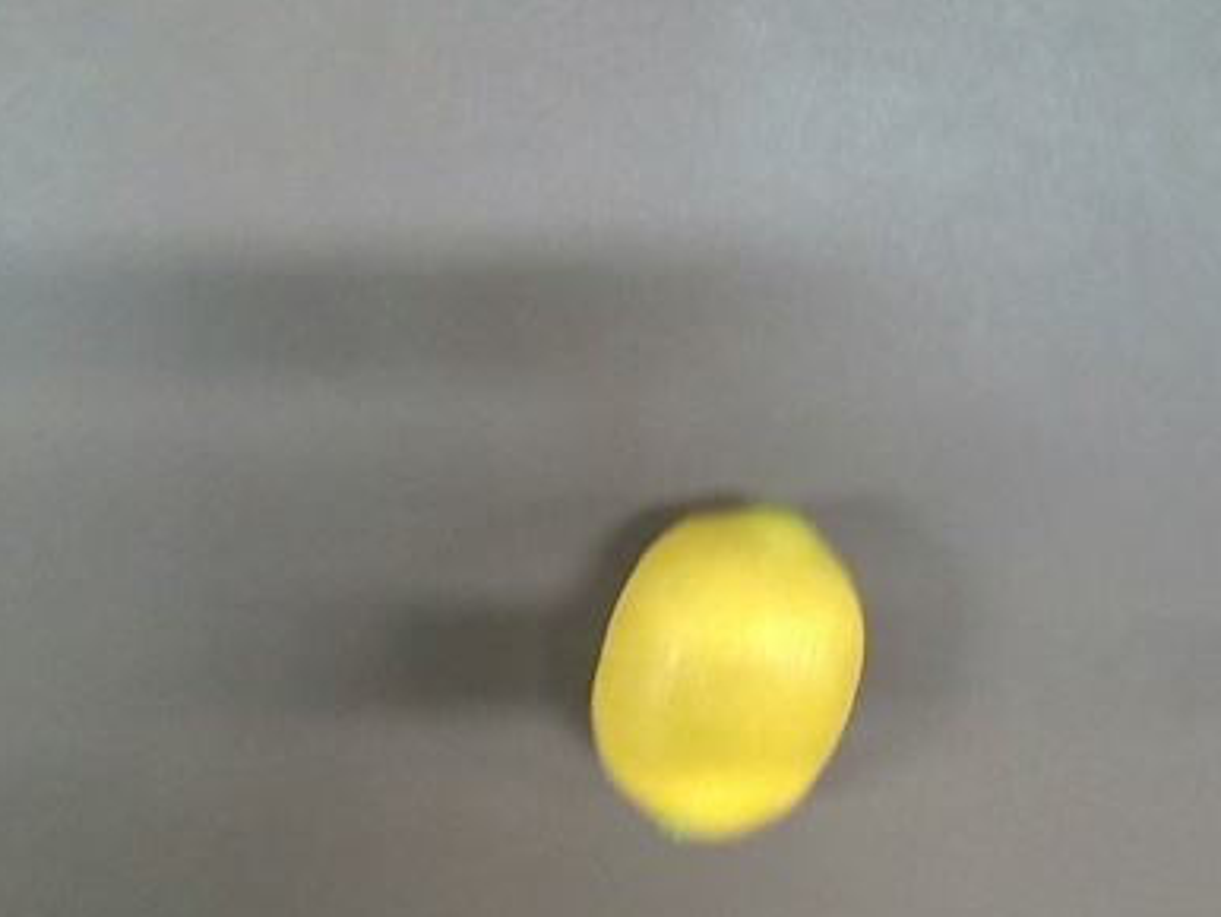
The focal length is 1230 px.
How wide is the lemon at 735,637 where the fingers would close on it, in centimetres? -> 5.8
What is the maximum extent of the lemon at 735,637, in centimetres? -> 8.3
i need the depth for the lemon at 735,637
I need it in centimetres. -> 27.4
